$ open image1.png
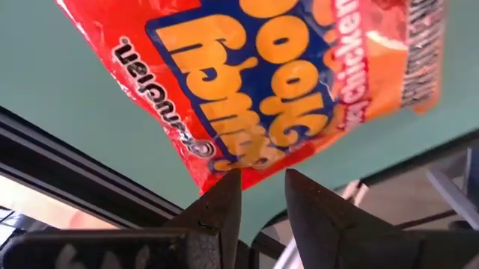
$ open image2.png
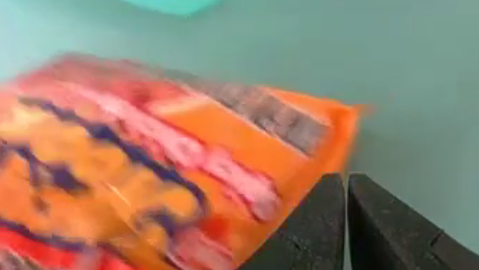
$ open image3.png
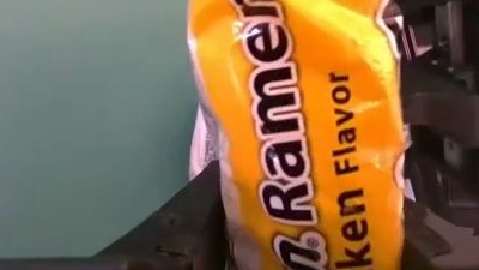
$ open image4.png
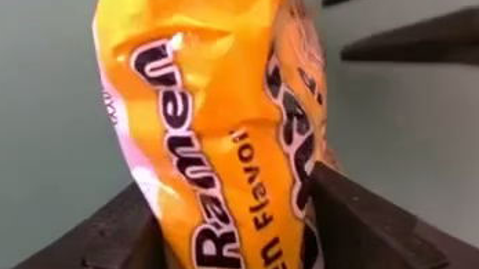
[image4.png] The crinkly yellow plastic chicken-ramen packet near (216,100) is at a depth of 2.8 in.
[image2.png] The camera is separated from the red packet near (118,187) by 5.2 in.
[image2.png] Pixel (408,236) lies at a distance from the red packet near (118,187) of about 3.3 in.
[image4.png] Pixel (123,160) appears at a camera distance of 6.3 in.
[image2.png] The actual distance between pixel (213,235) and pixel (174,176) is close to 0.8 in.
